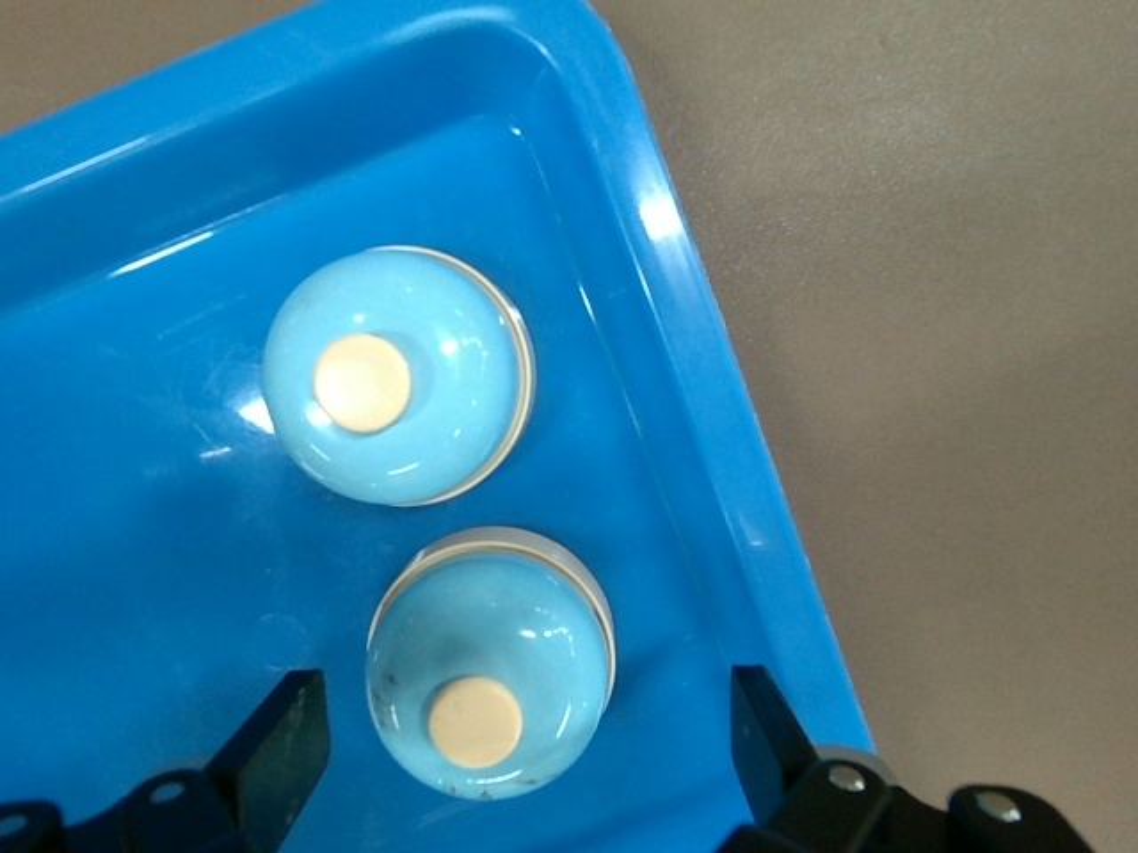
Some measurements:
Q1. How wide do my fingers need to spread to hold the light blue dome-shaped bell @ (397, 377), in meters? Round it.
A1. A gripper closing on the light blue dome-shaped bell @ (397, 377) needs an opening of about 0.06 m.

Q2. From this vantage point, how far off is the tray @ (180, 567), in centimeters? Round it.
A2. The estimated depth of the tray @ (180, 567) from the camera is 19 cm.

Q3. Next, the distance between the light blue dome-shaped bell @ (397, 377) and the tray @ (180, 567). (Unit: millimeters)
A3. The estimated distance from the tray @ (180, 567) to the light blue dome-shaped bell @ (397, 377) is 100 mm.

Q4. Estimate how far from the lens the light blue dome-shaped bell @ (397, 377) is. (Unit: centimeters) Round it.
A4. Along the camera's viewing axis, the light blue dome-shaped bell @ (397, 377) is 14 cm out.

